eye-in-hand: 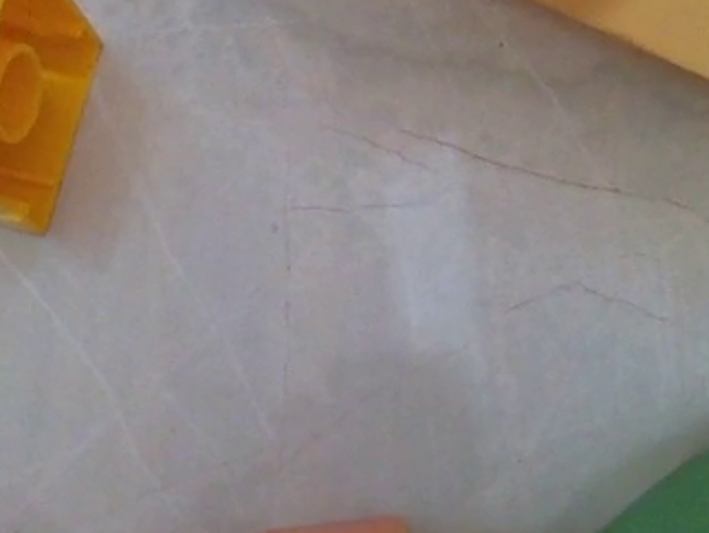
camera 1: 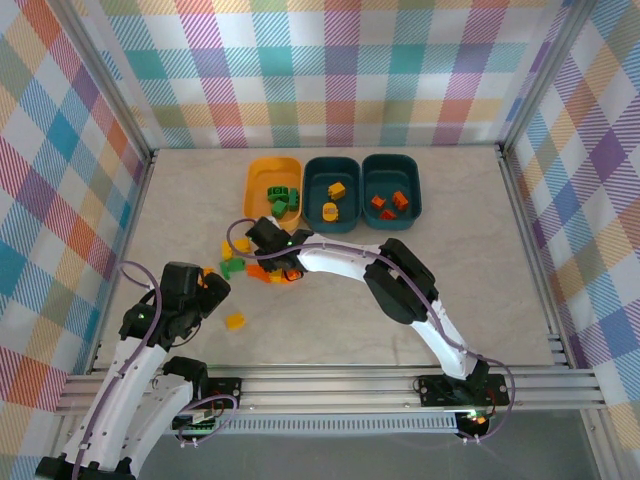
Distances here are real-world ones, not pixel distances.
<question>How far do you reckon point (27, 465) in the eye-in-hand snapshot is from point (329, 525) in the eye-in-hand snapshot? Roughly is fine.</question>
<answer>4 cm</answer>
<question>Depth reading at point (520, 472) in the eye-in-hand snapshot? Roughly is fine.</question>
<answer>12 cm</answer>
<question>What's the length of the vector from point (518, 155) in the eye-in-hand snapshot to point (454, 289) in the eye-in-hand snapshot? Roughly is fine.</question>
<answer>2 cm</answer>
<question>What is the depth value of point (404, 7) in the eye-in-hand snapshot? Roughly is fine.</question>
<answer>13 cm</answer>
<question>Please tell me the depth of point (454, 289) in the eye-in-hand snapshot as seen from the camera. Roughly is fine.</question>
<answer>12 cm</answer>
